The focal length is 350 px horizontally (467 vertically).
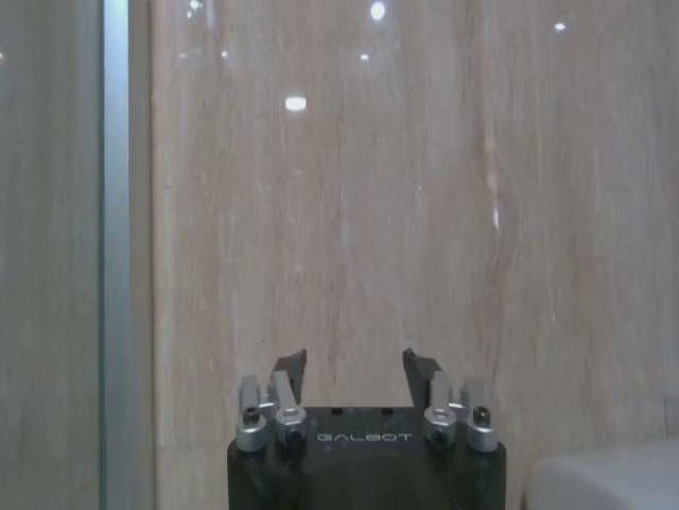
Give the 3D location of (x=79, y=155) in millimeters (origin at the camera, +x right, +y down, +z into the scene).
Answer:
(-224, -68, 297)

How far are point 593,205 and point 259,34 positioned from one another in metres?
0.41

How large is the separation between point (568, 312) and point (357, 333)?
247 millimetres

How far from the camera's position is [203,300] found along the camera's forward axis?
0.35 m

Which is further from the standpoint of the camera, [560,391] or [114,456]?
[560,391]

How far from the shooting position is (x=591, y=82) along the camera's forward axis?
1.346 feet

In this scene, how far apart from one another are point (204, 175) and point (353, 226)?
0.514 ft

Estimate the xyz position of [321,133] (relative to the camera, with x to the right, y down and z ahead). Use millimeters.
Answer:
(-19, -101, 367)

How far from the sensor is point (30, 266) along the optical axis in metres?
0.29

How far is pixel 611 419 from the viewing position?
393 millimetres

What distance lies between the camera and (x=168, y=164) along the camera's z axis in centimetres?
34.6

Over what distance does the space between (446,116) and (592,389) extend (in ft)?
0.94

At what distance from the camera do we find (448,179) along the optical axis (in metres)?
0.38

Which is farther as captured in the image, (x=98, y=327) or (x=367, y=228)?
(x=367, y=228)

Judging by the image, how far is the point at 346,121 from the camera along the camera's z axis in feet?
1.22

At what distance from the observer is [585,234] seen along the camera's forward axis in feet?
1.31

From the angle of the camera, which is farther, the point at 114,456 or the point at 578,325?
the point at 578,325

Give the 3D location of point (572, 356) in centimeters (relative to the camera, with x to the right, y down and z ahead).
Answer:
(26.5, 8.1, 39.2)

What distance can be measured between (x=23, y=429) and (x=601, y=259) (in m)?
0.59

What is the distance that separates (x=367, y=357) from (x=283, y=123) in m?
0.20

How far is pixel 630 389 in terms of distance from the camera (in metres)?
0.40
